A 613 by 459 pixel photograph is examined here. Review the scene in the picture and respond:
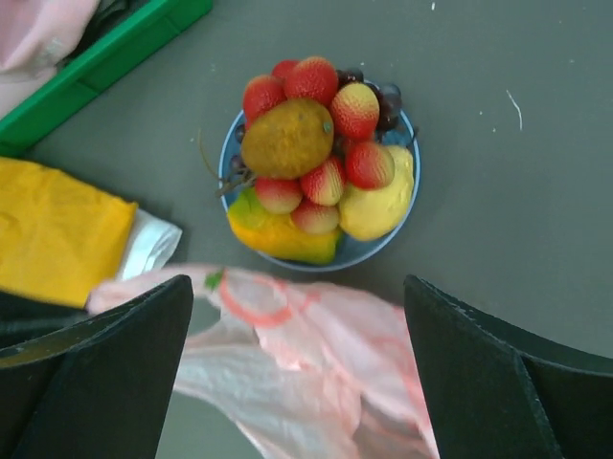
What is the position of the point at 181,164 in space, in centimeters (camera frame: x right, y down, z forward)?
(-14.3, -7.8, 43.0)

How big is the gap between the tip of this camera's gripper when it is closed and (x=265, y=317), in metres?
0.115

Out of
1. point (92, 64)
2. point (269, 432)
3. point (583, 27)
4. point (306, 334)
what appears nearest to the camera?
point (306, 334)

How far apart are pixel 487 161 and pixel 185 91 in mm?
338

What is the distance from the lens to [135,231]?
403 millimetres

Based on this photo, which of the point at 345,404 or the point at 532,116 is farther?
the point at 532,116

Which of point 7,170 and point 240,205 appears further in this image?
point 7,170

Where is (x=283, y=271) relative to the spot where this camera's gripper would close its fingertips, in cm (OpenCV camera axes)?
(-2.0, 2.0, 24.8)

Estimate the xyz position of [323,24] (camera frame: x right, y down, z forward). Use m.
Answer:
(0.018, -0.226, 0.404)

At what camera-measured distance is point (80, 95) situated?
1.433 feet

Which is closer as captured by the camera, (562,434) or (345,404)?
(562,434)

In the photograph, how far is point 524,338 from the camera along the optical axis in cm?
8.6

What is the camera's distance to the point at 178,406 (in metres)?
0.413

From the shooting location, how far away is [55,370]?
0.216 feet

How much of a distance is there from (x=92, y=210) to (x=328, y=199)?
282 mm

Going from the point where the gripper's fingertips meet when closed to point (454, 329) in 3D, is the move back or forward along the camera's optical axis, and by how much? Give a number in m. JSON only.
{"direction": "back", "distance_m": 0.050}

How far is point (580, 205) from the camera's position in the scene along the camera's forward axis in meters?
0.342

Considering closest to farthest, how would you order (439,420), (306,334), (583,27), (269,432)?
1. (439,420)
2. (306,334)
3. (269,432)
4. (583,27)

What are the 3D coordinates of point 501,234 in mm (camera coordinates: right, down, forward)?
(185, 2, 355)

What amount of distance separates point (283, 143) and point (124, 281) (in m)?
0.141

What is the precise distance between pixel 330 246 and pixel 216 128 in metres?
0.196

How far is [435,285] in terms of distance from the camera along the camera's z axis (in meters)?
0.365

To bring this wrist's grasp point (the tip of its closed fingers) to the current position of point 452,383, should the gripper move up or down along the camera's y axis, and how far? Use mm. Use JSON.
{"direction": "down", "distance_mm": 21}

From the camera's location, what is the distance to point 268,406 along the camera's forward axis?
32.2cm

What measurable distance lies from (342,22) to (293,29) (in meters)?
0.054

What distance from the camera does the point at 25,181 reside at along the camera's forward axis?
0.434 m

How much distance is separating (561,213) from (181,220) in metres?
0.388
